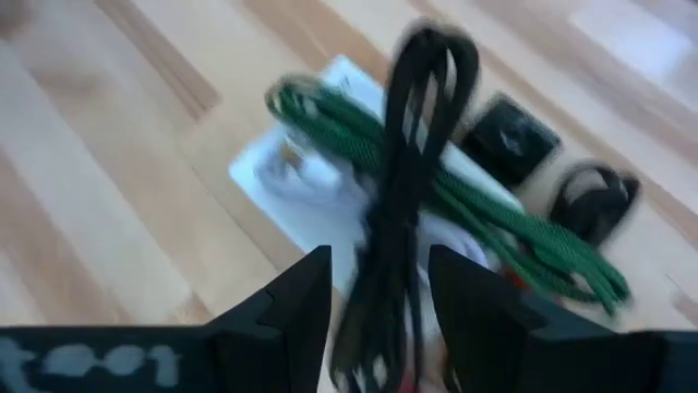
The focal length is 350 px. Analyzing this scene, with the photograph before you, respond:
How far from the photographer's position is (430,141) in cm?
12.2

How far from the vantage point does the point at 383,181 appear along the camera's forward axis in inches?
5.06

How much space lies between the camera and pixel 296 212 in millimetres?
170

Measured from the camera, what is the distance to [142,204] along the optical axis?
0.216m

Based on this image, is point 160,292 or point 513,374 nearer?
point 513,374

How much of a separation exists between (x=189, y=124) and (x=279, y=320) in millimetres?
197

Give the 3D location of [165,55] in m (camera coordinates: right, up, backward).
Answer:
(-0.125, 0.097, -0.235)

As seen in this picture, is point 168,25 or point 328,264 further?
point 168,25

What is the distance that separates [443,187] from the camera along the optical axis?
15.0cm

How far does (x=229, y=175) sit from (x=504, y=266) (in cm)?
15.8

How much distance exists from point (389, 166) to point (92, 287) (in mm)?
200

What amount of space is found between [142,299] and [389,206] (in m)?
0.166

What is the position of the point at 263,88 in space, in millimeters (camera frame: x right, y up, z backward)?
(-55, 70, -222)

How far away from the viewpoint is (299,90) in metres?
0.161

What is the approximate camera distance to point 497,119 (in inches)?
6.59

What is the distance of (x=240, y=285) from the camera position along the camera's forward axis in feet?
0.656

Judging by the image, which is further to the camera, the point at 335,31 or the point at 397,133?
the point at 335,31
